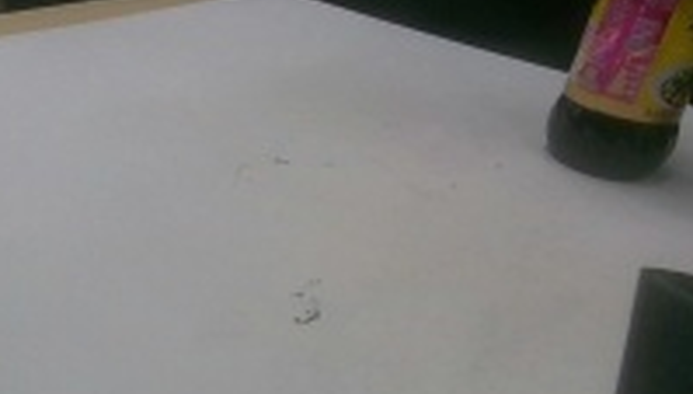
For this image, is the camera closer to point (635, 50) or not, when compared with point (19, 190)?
no
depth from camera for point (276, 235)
approx. 32cm
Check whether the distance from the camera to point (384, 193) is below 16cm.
no
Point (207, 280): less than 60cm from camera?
yes
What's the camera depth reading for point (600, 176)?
approx. 45cm
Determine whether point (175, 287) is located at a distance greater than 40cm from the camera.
no
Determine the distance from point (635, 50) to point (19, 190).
approx. 31cm
